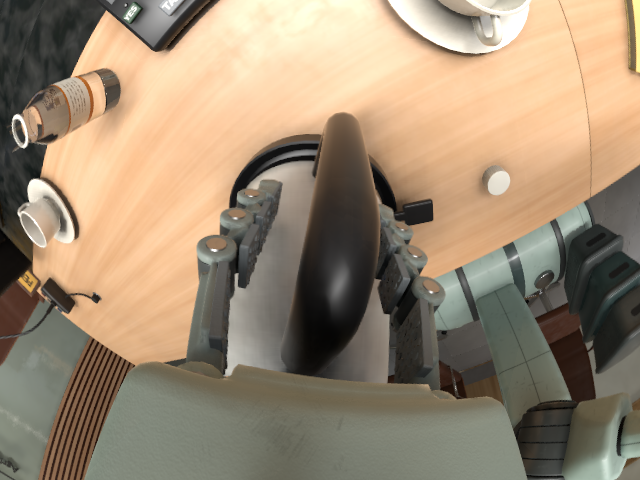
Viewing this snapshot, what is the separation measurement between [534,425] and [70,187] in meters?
0.706

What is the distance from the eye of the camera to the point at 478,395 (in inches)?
82.43

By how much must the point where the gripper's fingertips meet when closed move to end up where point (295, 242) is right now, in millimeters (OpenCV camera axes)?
(-17, 12, 6)

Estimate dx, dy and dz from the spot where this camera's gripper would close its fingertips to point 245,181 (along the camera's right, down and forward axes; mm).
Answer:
(-77, -48, 106)

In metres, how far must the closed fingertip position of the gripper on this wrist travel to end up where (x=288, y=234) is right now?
0.025

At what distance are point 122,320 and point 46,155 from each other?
1.519 ft

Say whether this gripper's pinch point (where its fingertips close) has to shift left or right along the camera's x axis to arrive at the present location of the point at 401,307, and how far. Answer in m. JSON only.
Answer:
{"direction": "right", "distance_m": 0.032}

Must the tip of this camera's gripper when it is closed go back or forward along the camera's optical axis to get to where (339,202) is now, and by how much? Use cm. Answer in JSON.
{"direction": "back", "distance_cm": 7.2}

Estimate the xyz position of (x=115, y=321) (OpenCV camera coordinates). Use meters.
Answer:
(-0.560, 0.223, 0.553)

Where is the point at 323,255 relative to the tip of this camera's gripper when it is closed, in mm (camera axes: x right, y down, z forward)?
(-1, 15, -76)

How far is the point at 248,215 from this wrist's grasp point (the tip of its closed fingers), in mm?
50

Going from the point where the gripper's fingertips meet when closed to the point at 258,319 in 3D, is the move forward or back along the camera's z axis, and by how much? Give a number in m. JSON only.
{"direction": "back", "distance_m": 0.027}

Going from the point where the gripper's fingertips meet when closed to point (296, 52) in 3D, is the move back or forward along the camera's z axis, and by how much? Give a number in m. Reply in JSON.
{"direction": "forward", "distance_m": 0.039}

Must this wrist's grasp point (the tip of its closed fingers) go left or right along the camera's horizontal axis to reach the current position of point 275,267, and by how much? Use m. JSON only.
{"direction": "left", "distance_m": 0.027}

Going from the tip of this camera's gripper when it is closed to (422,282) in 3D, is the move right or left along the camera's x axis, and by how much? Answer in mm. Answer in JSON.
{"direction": "right", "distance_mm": 39}

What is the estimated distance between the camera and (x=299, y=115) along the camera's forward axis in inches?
8.93

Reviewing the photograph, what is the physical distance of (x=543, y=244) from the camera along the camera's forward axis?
44.5 cm

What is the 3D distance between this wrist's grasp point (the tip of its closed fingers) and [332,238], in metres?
0.077

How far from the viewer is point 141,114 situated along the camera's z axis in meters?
0.221

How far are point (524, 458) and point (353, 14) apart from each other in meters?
0.474
